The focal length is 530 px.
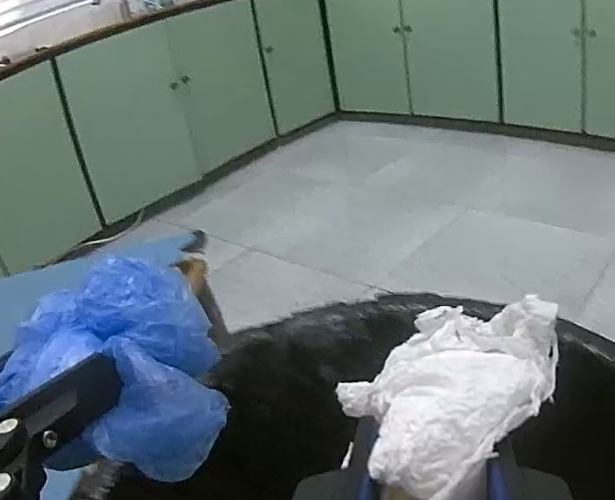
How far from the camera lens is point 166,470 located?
15.3 centimetres

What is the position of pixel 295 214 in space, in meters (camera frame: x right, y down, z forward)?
(-0.041, -0.118, 1.777)

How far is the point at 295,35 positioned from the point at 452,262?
1.531m

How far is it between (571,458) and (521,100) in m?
1.932

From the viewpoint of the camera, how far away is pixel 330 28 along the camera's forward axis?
244.5 centimetres

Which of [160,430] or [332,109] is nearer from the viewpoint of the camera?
[160,430]

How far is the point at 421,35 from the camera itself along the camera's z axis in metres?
2.117

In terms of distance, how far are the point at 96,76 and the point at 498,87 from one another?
60.83 inches

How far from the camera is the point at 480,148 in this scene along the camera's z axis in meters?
1.968

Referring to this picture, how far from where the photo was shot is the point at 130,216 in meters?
2.017

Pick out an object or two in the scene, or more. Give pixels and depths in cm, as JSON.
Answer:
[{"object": "blue bag", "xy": [127, 361], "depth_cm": 15.4}]

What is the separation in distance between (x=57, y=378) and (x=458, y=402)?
0.363ft

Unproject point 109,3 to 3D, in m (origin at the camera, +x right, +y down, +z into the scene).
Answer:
(-0.941, -1.099, 2.095)

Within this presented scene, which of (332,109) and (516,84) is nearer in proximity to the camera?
(516,84)

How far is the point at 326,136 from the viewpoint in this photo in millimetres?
2474

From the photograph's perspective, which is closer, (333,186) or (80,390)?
(80,390)

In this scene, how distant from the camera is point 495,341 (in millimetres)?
121

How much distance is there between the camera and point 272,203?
1912mm
